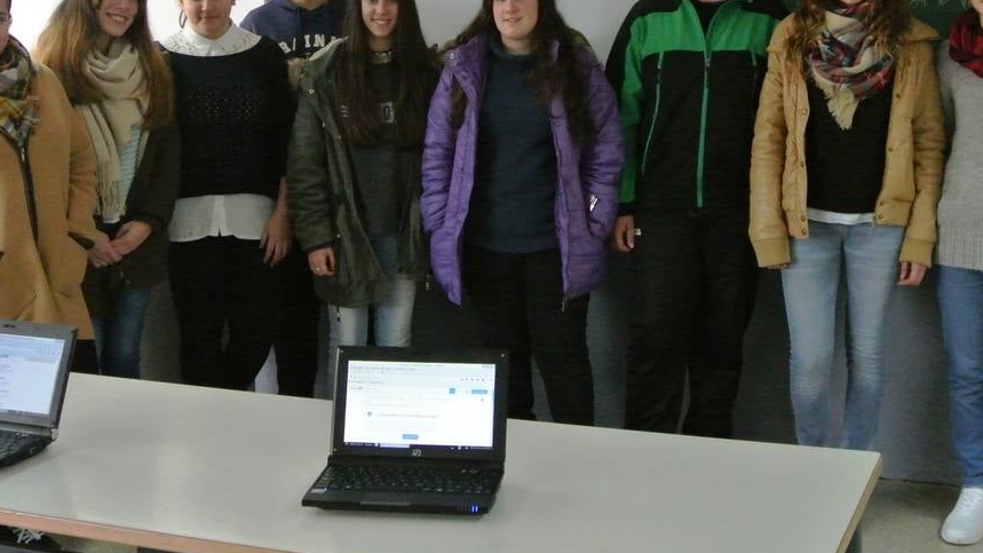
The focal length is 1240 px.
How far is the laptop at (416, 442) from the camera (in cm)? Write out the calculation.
Endpoints: (331, 431), (506, 431)
True size ≈ 28.1 cm
Size in the image = 506 - 331 = 175 px
Depth = focal length · true size / size in the image = 1240 · 28.1 / 175 = 199.1 cm
